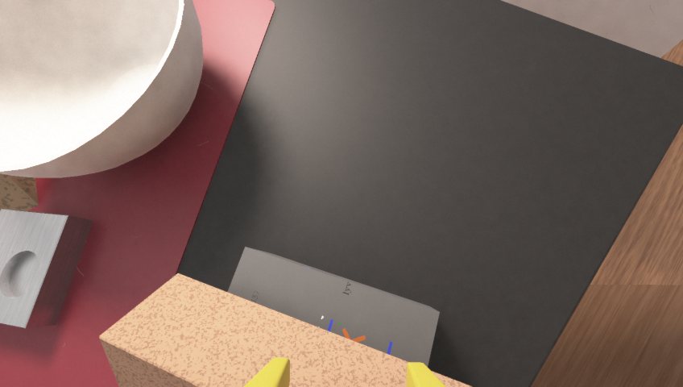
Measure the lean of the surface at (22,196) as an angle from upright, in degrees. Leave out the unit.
47
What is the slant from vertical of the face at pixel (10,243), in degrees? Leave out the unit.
90
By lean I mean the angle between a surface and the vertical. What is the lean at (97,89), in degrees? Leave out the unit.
77
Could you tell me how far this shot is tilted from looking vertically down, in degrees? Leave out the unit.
20
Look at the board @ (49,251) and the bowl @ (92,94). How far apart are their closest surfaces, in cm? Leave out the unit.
3
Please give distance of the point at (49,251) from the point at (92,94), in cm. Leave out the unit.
14
